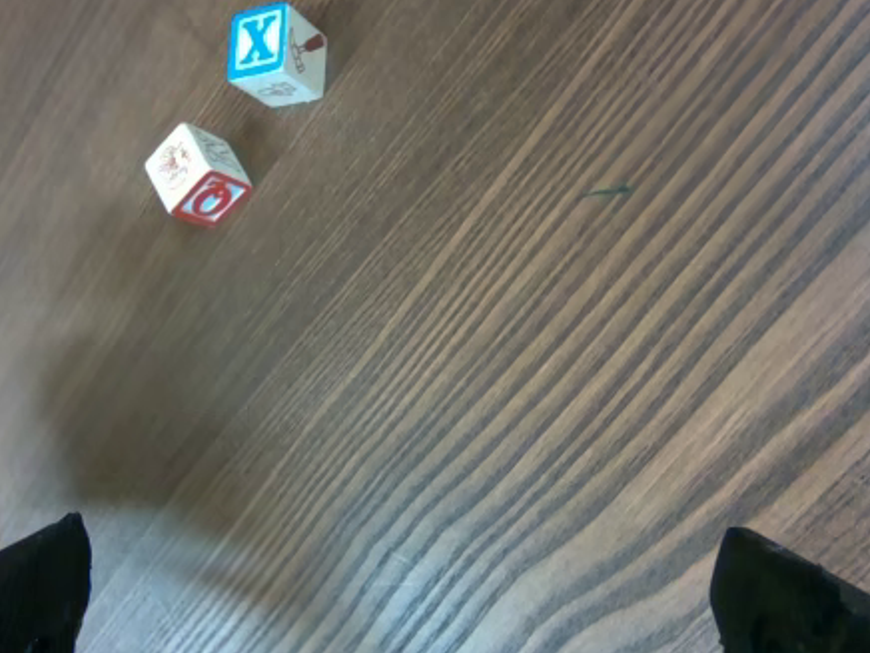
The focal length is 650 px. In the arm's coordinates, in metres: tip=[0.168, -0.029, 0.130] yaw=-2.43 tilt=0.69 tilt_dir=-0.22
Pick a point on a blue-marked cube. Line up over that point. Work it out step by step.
Blue-marked cube: pixel (276, 40)
Where the gripper would land: (584, 464)
Offset right in the image ≈ -0.113 m
Offset up in the image ≈ 0.165 m
Image right, in the arm's axes = (cos(yaw), sin(yaw)) = (cos(-2.43), sin(-2.43)) = (-0.757, -0.653)
Image up, in the arm's axes = (-sin(yaw), cos(yaw)) = (0.653, -0.757)
Move = offset right × image right + offset up × image up = -0.113 × (-0.757, -0.653) + 0.165 × (0.653, -0.757) = (0.193, -0.051) m
New position = tip + move = (0.168, -0.029) + (0.193, -0.051) = (0.361, -0.080) m
Length of the move = √(0.193² + (-0.051)²) = 0.200 m
Lined up before the move (within 0.02 m)? 0.200 ≥ 0.02, so no
